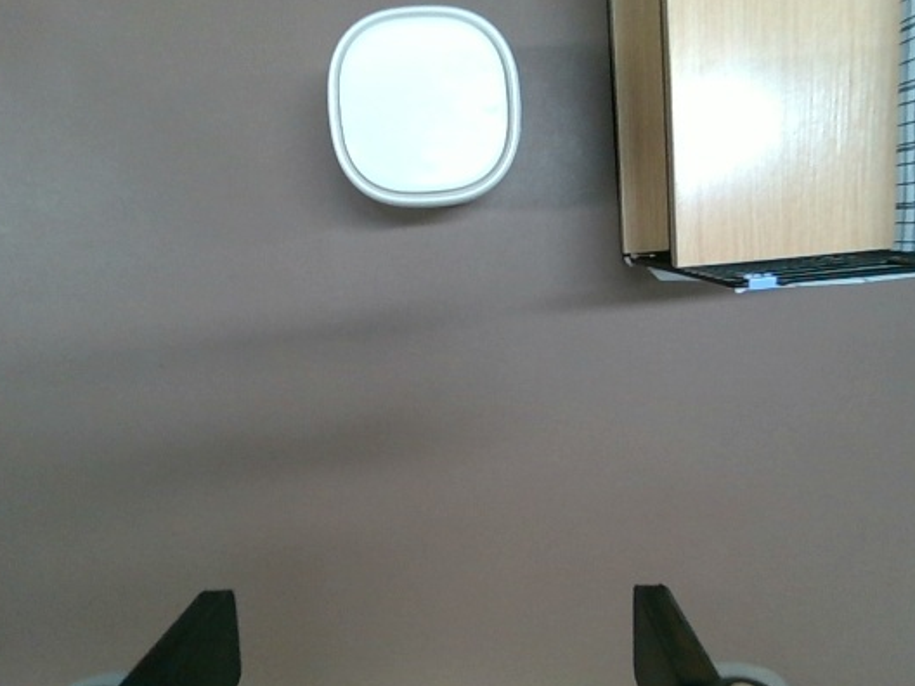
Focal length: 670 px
(1) Estimate the trash can's real width, not how big it looks in the image.
Solution: The estimated width of the trash can is 13.1 cm.
(2) How far away from the viewer does the trash can sit?
Solution: From the viewpoint of this photo, the trash can is 45.4 cm away.
